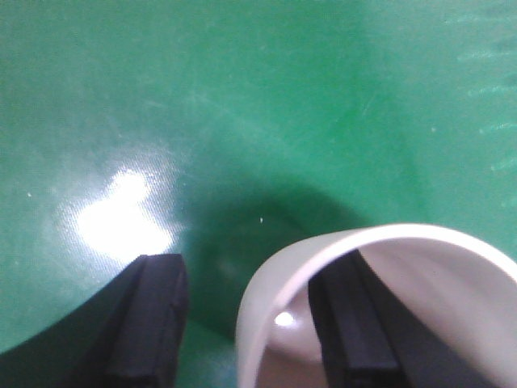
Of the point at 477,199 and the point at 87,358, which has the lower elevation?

point at 477,199

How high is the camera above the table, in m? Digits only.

0.197

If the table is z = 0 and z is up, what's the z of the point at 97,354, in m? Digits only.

0.122

